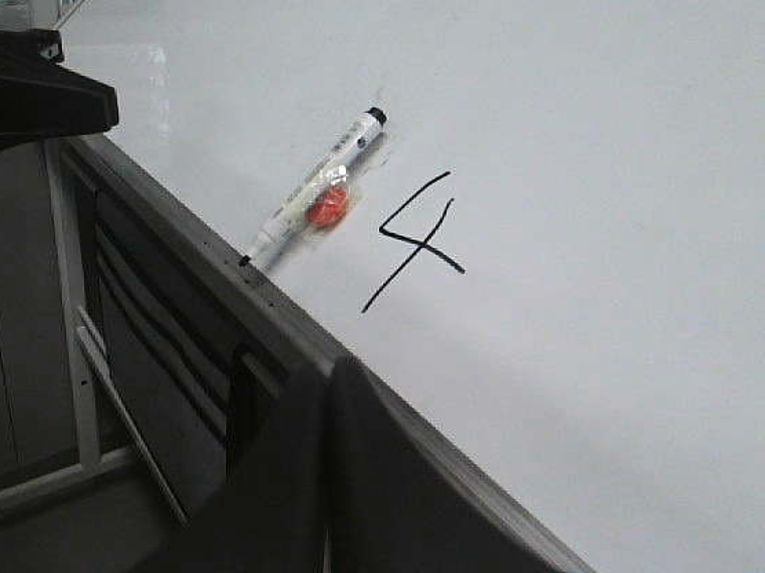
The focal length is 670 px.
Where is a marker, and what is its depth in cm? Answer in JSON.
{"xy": [288, 218], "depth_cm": 41.6}
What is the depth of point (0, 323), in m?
1.13
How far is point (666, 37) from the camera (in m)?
0.35
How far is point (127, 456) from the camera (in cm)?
132.0
